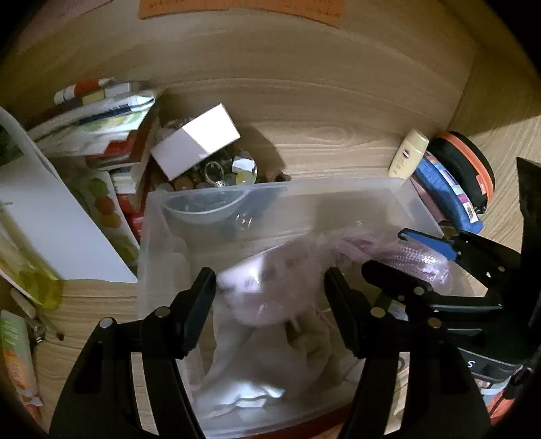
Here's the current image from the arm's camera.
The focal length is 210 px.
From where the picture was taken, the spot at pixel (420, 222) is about 17.7 centimetres away.
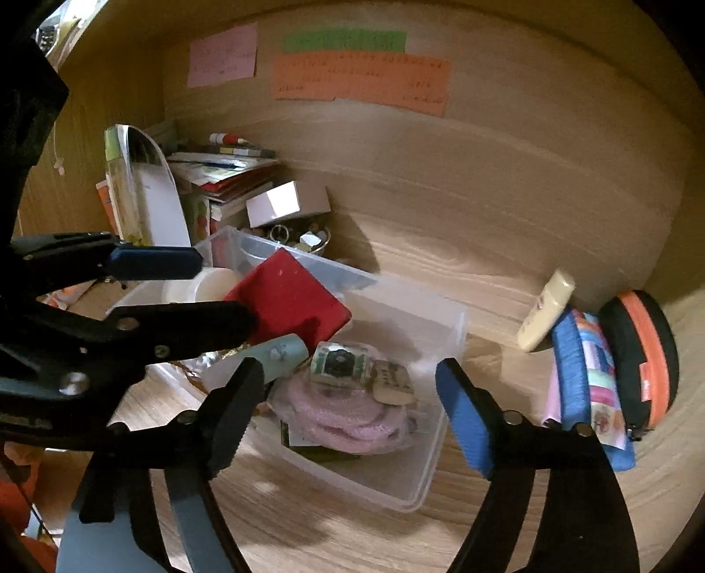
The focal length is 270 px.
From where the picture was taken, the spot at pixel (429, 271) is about 32.3 centimetres away.
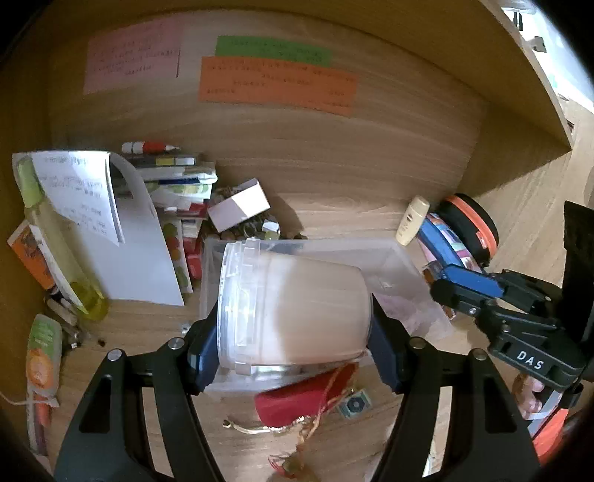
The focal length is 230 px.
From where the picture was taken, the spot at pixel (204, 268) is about 20.8 centimetres away.
